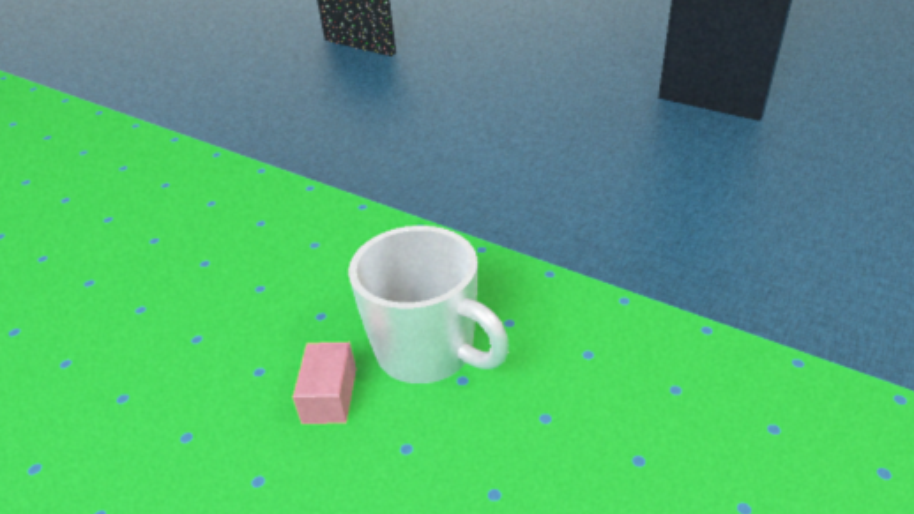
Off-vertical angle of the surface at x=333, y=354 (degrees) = 90
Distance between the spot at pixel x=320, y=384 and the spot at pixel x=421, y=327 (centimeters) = 7
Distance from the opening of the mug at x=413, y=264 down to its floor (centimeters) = 7
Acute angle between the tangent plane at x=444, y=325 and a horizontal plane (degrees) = 86
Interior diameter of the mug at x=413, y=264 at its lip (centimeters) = 7
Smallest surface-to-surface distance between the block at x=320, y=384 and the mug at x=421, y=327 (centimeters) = 1
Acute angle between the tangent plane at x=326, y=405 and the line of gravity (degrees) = 1
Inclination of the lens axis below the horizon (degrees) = 39
